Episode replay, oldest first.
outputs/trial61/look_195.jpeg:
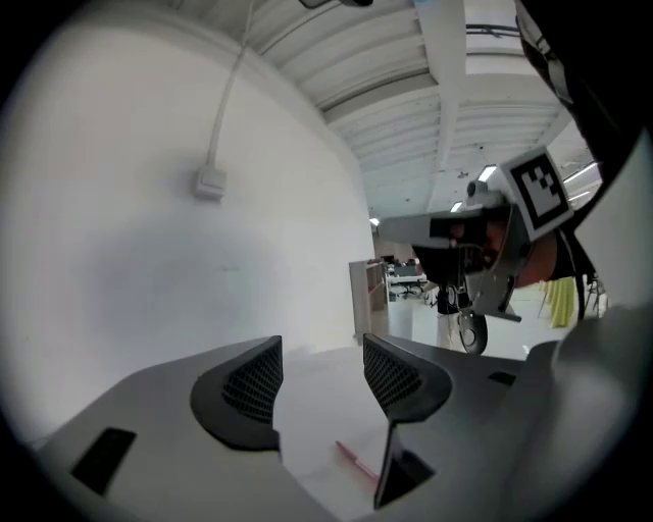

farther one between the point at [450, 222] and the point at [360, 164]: the point at [360, 164]
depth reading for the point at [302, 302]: 69 centimeters
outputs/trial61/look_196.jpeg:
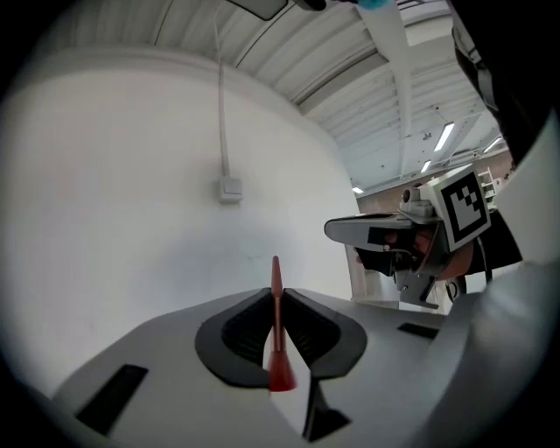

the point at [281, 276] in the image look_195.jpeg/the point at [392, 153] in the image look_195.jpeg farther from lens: the point at [392, 153] in the image look_195.jpeg
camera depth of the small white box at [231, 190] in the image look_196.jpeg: 43 centimeters
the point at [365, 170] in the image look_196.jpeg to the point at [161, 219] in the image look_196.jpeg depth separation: 297 centimeters
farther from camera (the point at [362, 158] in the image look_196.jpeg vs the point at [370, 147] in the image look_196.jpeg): the point at [362, 158] in the image look_196.jpeg
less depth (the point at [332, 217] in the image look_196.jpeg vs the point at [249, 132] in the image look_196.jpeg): the point at [249, 132] in the image look_196.jpeg
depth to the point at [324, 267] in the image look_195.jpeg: 89 centimeters
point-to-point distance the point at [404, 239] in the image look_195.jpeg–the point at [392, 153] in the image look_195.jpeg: 248 centimeters
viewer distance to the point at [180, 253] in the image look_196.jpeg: 33 centimeters
